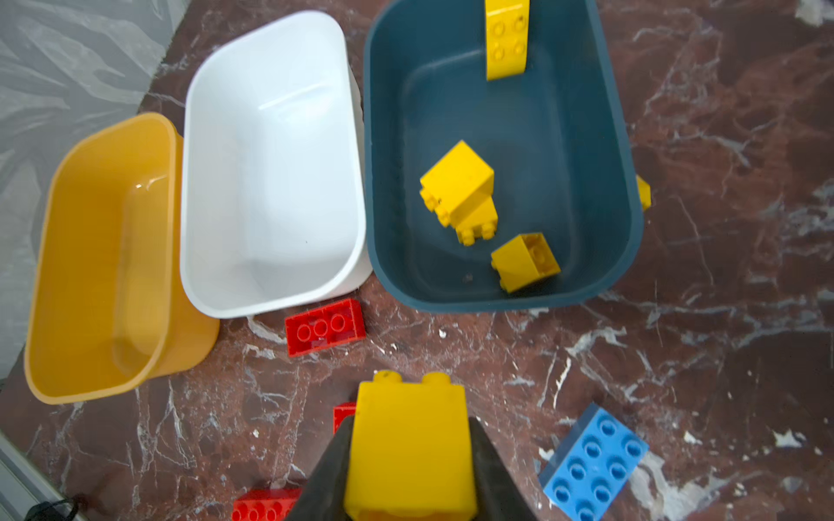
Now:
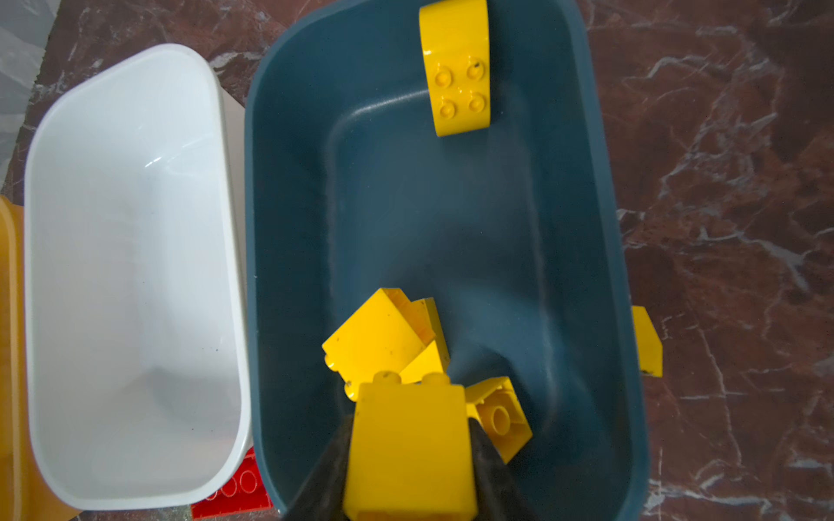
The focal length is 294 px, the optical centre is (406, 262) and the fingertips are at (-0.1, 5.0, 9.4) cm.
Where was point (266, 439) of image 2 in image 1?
[376, 246]
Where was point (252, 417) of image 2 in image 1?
[367, 230]
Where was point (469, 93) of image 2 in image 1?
[514, 41]
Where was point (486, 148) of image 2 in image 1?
[521, 86]
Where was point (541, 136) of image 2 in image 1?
[562, 71]
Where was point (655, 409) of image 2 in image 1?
[649, 252]
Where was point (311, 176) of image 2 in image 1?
[394, 107]
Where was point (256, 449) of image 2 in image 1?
[370, 250]
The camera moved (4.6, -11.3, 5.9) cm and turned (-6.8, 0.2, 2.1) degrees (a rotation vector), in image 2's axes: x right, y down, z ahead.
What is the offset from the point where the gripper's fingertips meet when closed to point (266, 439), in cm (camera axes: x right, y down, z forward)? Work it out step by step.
In image 1: (376, 246)
Lens distortion: small
Without the rotation = (376, 246) rotated by (6.8, -0.2, -2.1) degrees = (373, 212)
Shift in y = 212 - 439 = -227 px
Pixels from centre = 212 - 262 = -50 px
Depth = (focal length * move down - pixels from centre * move ahead) / shift = (294 * (-11.3) - (-50) * 5.9) / (-227) = (-3322.2 - (-295)) / (-227) = -3027.2 / (-227) = 13.3 cm
Right of the camera: about -6.3 cm
Down from the camera: about 7.5 cm
From the fingertips = (right, down, depth) - fingertips = (-6.3, 7.5, 13.3) - (-0.1, 5.0, 9.4) = (-6.2, 2.5, 3.9) cm
Between the fingers? no
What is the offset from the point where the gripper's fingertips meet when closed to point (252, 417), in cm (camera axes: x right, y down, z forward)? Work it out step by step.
In image 1: (367, 230)
Lens distortion: small
Without the rotation = (367, 230) rotated by (6.8, -0.2, -2.1) degrees = (363, 196)
Shift in y = 196 - 417 = -221 px
Pixels from centre = 196 - 262 = -66 px
Depth = (focal length * move down - pixels from centre * move ahead) / shift = (294 * (-11.3) - (-66) * 5.9) / (-221) = (-3322.2 - (-389.4)) / (-221) = -2932.8 / (-221) = 13.3 cm
Right of the camera: about -7.0 cm
Down from the camera: about 6.6 cm
From the fingertips = (right, down, depth) - fingertips = (-7.0, 6.6, 13.3) - (-0.1, 5.0, 9.4) = (-6.9, 1.6, 3.9) cm
Between the fingers? no
